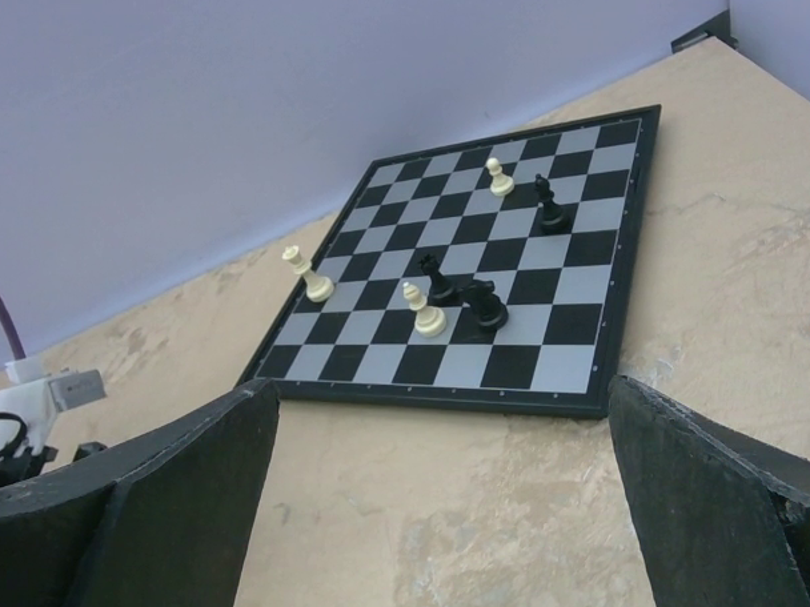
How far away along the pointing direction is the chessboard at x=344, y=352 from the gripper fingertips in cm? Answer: 21.6
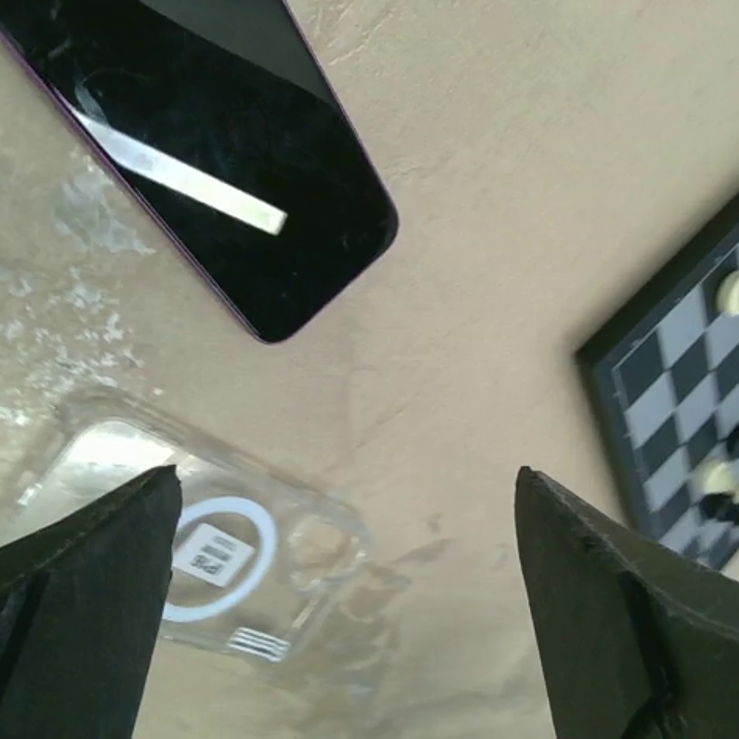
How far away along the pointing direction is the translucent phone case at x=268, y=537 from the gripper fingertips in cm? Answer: 5.1
